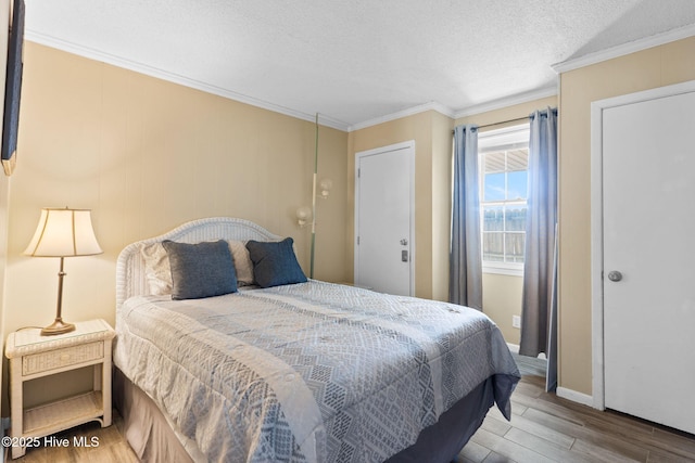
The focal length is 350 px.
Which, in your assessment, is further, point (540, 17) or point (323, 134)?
point (323, 134)

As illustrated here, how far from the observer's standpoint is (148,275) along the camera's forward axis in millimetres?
2564

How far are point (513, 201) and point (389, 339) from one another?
2634 mm

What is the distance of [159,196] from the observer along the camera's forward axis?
9.29 ft

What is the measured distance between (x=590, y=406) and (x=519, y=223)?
1672 millimetres

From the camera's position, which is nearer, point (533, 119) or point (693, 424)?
point (693, 424)

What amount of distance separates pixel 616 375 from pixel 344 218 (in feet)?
9.63

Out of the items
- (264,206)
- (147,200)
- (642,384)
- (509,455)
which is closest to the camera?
(509,455)

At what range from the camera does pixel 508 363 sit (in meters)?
2.02

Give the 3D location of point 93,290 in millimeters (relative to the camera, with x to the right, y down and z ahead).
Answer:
(-1818, 420, 2496)

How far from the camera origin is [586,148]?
2.52 metres

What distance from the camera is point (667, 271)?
2188 millimetres

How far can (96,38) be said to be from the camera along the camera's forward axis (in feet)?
7.70

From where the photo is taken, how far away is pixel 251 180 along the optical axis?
11.2 ft

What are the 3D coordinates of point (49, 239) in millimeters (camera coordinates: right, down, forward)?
(-1757, 45, 2053)

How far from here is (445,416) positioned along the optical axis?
1.65 meters

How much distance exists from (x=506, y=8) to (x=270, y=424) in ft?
7.87

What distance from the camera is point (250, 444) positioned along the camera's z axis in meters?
1.04

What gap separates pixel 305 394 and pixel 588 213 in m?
2.43

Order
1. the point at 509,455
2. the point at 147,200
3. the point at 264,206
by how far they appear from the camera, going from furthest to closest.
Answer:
the point at 264,206 > the point at 147,200 > the point at 509,455

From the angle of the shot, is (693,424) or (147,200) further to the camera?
(147,200)

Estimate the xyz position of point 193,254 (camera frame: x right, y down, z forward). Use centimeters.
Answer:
(-109, 16, 248)

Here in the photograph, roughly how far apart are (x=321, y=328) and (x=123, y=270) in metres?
1.74
